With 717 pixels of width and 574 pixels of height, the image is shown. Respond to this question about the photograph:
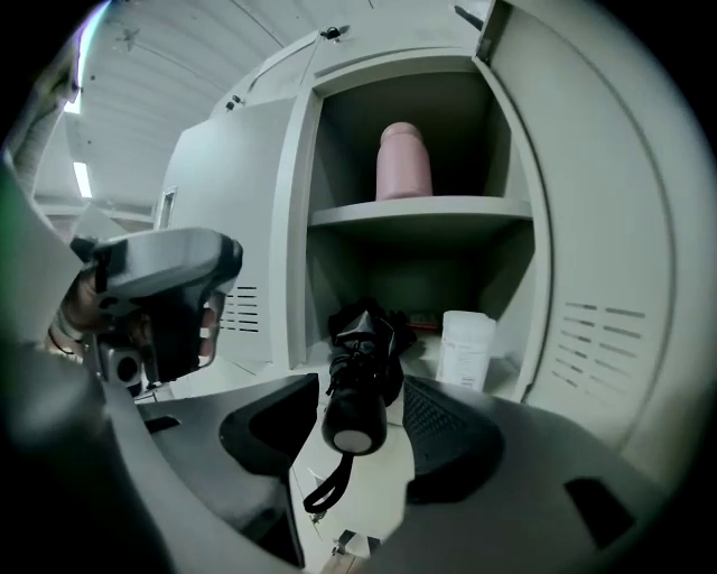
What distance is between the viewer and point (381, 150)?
0.665 feet

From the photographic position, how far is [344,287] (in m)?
0.380

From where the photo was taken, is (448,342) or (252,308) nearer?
(448,342)

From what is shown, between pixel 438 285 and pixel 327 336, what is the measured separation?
1.205 feet

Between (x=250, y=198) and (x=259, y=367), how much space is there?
0.233m

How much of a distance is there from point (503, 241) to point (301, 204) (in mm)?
340

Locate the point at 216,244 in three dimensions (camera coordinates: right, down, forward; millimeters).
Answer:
(-79, -25, 76)

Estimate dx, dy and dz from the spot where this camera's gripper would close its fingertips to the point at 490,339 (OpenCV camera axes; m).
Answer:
(0.115, -0.012, 0.010)

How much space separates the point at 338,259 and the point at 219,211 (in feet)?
0.752

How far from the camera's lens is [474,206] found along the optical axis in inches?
6.12

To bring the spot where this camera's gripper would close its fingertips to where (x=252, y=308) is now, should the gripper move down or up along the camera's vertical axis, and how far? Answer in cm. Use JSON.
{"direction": "up", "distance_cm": 2.9}

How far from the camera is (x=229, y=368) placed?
22.7cm

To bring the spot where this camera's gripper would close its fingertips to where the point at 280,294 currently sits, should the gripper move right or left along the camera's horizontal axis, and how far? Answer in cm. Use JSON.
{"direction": "left", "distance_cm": 8.4}

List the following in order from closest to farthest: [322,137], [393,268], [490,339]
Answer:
[490,339], [322,137], [393,268]

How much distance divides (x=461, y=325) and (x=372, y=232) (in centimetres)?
20.7

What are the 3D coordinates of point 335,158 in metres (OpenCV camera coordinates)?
(-0.049, -0.273, 0.299)

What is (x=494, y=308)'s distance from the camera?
28.7 cm

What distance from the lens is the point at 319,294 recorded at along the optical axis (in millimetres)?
291

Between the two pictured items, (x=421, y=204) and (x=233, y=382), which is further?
(x=233, y=382)

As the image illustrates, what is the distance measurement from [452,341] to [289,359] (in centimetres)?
18.0

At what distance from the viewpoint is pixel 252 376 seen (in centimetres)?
21.4

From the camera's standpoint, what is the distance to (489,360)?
0.389 feet

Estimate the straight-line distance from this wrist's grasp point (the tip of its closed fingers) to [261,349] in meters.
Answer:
0.155

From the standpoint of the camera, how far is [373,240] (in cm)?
35.1

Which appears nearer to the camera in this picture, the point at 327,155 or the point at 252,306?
the point at 252,306

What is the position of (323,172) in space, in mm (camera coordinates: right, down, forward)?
(-66, -217, 272)

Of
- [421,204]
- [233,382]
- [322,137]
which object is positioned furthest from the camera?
[322,137]
